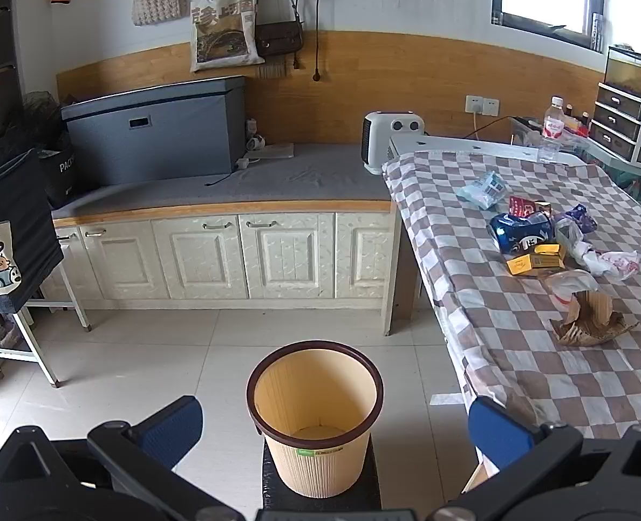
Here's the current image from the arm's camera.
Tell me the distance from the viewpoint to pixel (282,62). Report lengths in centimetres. 161.0
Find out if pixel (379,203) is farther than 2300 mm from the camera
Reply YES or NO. NO
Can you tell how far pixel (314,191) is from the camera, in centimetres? 136.5
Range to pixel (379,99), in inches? 67.2
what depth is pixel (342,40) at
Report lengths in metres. 1.569
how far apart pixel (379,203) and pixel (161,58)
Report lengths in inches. 48.2
